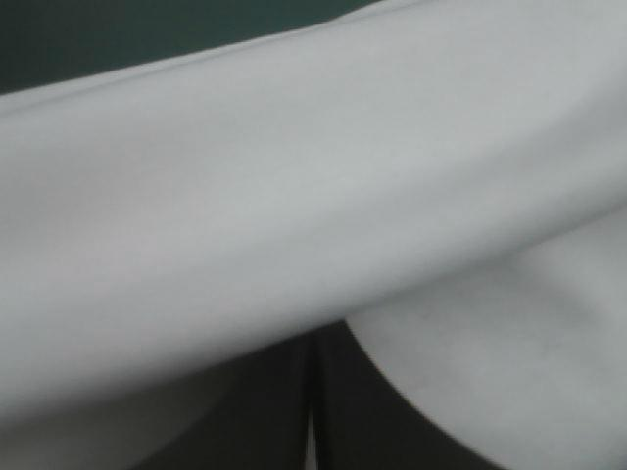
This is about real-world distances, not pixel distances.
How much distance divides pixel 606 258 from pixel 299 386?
11.3cm

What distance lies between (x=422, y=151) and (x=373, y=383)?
0.234 feet

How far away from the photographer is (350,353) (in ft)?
0.299

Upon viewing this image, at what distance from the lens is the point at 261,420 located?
0.070 meters

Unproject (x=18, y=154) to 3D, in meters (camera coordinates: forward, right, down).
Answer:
(0.111, -0.066, -0.013)

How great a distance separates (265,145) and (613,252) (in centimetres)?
11.0

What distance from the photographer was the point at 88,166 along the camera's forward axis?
0.112 metres

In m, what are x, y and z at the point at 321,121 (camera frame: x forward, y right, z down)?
(0.128, 0.003, -0.024)

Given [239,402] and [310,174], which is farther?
[310,174]

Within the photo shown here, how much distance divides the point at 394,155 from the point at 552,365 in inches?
3.01

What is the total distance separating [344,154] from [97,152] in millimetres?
60

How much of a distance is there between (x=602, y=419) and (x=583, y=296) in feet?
0.117

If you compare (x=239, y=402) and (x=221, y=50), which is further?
(x=221, y=50)

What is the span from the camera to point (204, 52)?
126 millimetres

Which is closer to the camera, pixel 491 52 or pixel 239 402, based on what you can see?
pixel 239 402

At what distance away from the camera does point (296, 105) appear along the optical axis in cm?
12.7

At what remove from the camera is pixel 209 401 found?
0.395 feet

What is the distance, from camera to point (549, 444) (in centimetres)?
13.8

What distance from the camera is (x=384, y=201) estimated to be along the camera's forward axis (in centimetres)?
12.6

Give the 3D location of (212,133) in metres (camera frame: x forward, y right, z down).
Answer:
(0.120, -0.024, -0.019)

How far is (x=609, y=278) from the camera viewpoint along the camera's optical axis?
146mm
